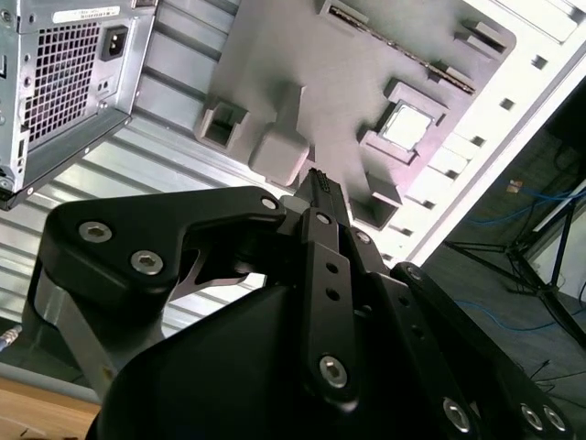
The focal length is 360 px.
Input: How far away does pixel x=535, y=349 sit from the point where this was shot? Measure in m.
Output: 1.789 metres.
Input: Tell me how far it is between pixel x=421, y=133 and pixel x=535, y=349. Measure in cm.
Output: 196.9 centimetres.
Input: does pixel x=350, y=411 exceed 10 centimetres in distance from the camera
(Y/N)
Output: N.
